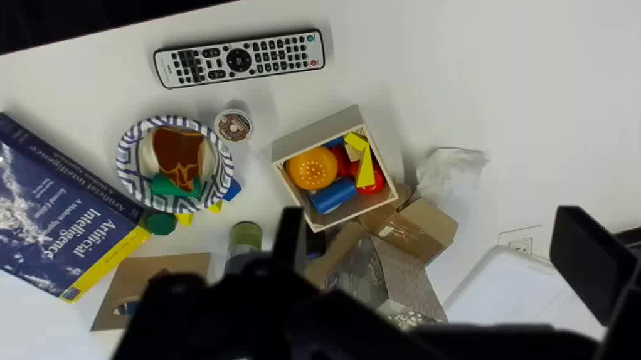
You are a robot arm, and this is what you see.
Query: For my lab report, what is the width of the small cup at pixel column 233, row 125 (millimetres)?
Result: 48 mm
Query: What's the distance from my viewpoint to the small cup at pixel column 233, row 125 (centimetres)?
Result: 58.4 cm
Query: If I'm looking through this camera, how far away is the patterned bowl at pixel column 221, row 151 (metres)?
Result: 0.601 m
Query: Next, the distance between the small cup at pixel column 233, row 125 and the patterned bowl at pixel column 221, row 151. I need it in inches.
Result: 1.6 in
